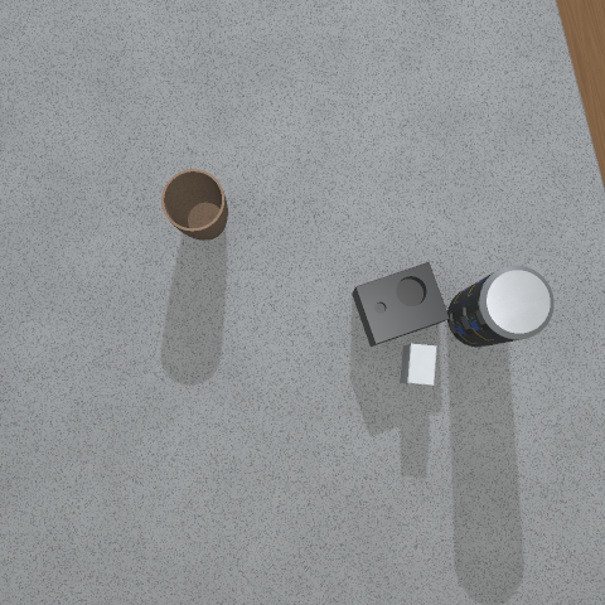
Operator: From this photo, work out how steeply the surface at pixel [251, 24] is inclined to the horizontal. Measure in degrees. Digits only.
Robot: 0
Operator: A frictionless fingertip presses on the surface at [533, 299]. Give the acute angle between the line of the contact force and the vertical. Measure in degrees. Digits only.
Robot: 0
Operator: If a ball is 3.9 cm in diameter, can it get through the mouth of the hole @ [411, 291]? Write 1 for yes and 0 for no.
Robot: 0
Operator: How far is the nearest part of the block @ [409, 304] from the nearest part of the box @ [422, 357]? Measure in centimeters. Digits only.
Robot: 0.8
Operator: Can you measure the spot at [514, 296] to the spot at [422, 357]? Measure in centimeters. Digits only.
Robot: 10.6
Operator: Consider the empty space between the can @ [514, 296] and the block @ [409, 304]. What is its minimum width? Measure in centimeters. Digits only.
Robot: 0.7
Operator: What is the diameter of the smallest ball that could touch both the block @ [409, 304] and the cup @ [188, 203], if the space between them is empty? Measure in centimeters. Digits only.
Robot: 12.1
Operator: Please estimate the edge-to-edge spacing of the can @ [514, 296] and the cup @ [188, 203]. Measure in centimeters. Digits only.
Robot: 20.3
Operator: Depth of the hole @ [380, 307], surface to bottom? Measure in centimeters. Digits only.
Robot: 0.8
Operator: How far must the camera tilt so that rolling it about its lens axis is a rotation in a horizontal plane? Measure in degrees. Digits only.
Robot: 6
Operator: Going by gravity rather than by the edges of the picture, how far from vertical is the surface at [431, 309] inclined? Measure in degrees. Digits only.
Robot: 90
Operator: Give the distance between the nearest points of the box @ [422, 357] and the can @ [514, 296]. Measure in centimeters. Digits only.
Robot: 2.5
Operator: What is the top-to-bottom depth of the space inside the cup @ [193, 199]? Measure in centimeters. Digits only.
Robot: 7.6
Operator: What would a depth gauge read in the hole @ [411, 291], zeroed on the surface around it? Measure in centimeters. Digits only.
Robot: 1.7
